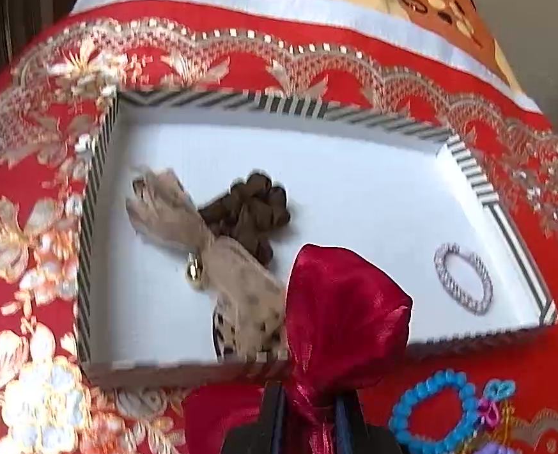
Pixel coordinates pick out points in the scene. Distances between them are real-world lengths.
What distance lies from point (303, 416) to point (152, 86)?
0.354 m

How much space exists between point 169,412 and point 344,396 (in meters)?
0.121

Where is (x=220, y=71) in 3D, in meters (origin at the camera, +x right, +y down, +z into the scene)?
(-0.061, -0.163, 0.385)

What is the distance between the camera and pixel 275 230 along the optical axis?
0.898ft

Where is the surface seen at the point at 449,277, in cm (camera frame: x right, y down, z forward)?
(12.9, 3.5, 27.9)

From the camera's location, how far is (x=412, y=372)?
22.8 centimetres

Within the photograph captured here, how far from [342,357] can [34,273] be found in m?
0.204

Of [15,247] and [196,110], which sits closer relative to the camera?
[15,247]

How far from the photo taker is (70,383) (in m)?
0.177

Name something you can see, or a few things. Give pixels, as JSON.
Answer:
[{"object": "dark brown bead bracelet", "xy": [249, 208]}, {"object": "red satin pouch", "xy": [345, 307]}, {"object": "beige mesh pouch", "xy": [185, 230]}, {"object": "blue bead bracelet", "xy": [431, 412]}, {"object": "silvery bracelet", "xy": [465, 278]}]

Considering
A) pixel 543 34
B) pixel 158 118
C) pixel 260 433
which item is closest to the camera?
pixel 260 433

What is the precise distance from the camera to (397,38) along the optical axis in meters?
0.471

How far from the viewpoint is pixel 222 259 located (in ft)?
0.694

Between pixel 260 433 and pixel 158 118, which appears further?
pixel 158 118

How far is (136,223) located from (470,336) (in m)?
0.213

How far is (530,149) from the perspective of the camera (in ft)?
1.663

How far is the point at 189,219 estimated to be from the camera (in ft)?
0.729

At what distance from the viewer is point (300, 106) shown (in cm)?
33.8
